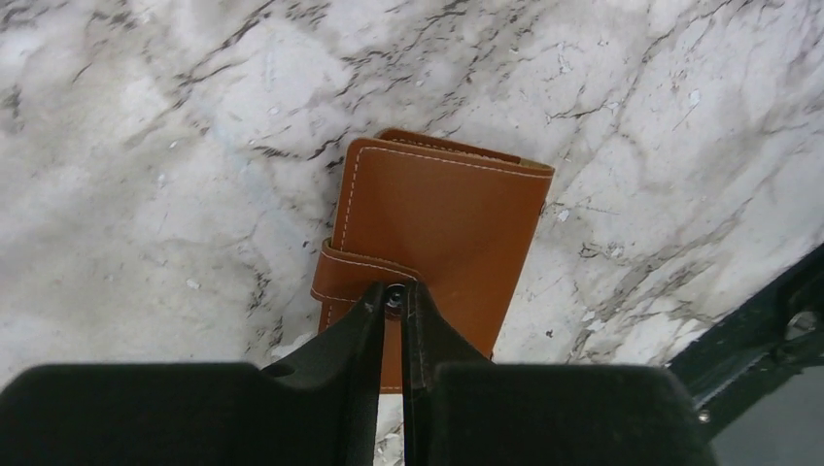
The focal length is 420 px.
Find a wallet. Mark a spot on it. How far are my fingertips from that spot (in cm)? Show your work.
Where the fingertips would meet: pixel (395, 290), depth ≈ 14.9 cm
Wallet: pixel (441, 199), depth ≈ 13.9 cm
Forward = object depth - fingertip depth = 13.9 - 14.9 = -1.0 cm
Right of the fingertips ≈ 1.6 cm
Down from the fingertips ≈ -3.1 cm
Distance = √(forward² + right² + down²) = √((-1.0)² + 1.6² + (-3.1)²) = 3.6 cm
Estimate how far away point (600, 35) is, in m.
0.16
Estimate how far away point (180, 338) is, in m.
0.15
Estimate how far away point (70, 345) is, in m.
0.14
